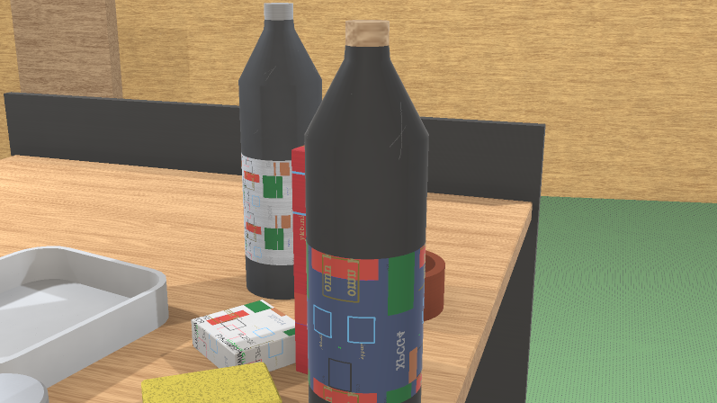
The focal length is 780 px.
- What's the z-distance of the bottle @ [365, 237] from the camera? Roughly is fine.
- 52 cm
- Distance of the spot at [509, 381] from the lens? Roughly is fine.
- 129 cm
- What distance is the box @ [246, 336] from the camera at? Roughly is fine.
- 69 cm
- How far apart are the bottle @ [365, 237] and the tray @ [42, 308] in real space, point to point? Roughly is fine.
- 45 cm
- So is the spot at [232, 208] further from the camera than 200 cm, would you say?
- no
